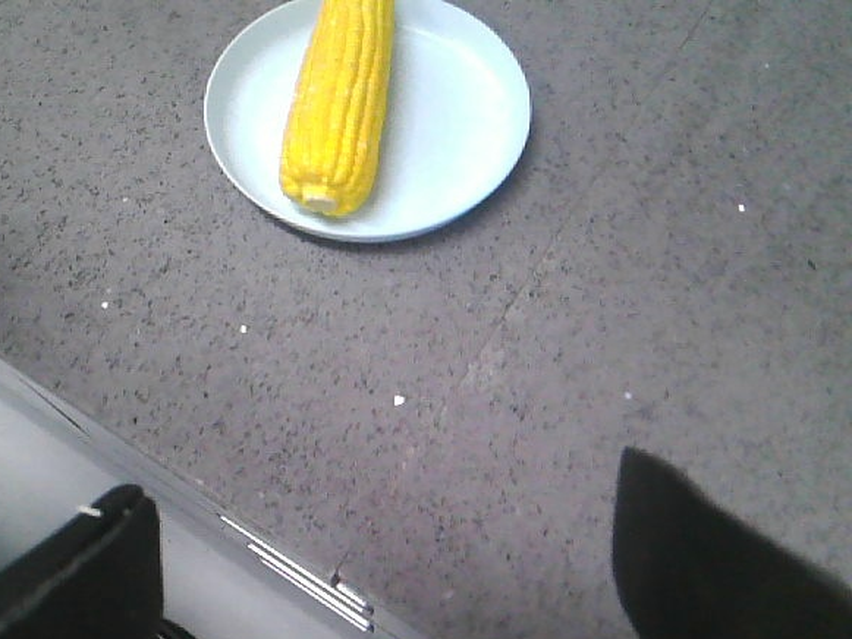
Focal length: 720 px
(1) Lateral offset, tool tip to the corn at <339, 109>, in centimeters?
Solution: Left by 2.5 cm
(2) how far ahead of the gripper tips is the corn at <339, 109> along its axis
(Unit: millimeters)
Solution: 293 mm
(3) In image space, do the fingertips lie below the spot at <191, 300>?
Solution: Yes
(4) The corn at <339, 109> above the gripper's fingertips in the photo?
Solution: Yes
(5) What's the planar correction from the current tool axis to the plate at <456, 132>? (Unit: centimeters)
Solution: Right by 4.1 cm, up by 3.3 cm
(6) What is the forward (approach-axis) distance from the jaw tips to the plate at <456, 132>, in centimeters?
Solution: 34.3 cm
